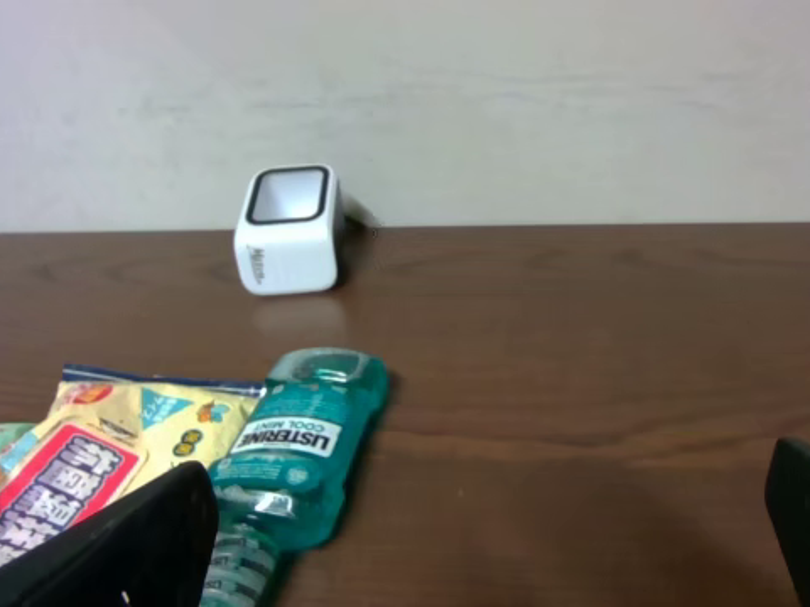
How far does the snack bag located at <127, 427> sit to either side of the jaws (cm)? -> Looks like 20 cm to the left.
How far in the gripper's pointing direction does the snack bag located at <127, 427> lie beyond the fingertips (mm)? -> The snack bag located at <127, 427>: 175 mm.
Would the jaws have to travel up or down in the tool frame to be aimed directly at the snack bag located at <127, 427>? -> You'd move down.
